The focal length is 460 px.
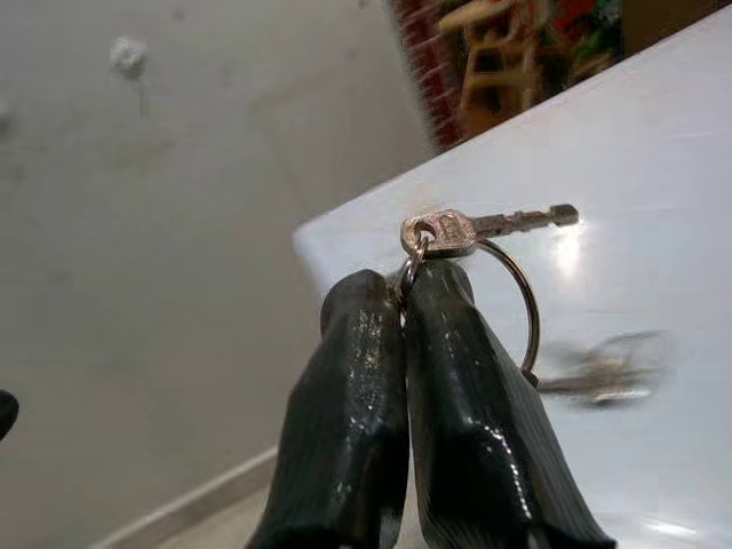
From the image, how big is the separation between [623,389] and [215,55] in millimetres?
848

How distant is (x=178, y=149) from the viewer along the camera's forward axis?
0.863 m

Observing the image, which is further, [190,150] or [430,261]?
[190,150]

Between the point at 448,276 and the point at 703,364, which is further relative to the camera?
the point at 703,364

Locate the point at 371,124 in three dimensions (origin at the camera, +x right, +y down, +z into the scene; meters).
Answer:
(0.023, -0.284, 0.922)

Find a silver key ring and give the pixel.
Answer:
(522,301)

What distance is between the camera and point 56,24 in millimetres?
792

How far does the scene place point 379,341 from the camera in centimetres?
6.9

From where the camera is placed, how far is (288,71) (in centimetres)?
85.7

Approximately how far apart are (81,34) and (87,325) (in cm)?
54.3

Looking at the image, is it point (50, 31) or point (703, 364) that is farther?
point (50, 31)

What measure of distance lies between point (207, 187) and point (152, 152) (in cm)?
11.3

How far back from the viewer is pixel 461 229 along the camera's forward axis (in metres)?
0.103

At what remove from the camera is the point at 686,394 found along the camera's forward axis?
0.193 metres

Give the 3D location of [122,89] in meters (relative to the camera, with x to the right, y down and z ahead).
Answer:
(-0.423, -0.316, 0.827)

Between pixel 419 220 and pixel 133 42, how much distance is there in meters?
0.901

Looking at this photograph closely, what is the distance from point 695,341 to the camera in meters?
0.211

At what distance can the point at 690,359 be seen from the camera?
0.672 feet
